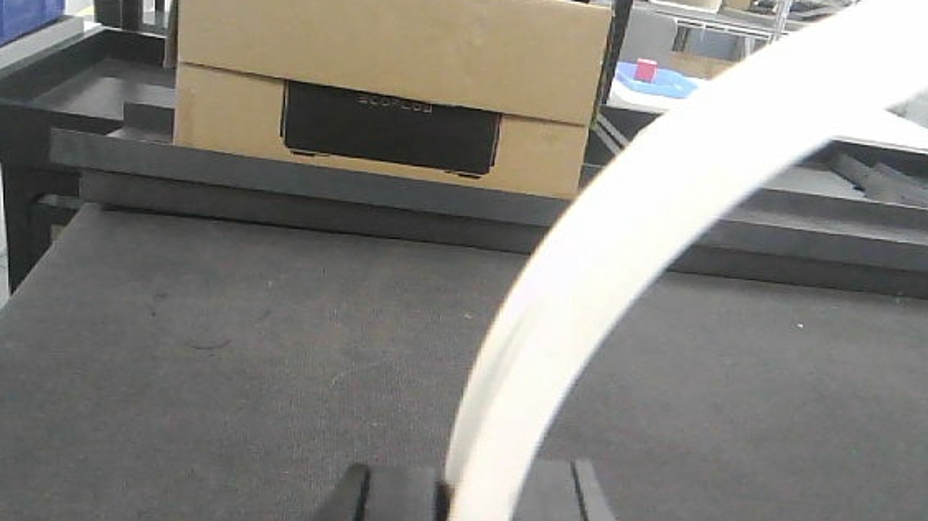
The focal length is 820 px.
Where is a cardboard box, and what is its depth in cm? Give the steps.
Location: (338, 65)
Edge pixels: (178, 38), (593, 106)
Apparent size = sqrt((593 - 178)^2 + (106 - 38)^2) = 421 px
Real size ≈ 45.0 cm
Distance from the camera = focal length * real size / apparent size = 820 * 45.0 / 421 = 87.6 cm
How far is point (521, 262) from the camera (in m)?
0.948
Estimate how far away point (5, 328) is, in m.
0.661
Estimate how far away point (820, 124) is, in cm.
8.6
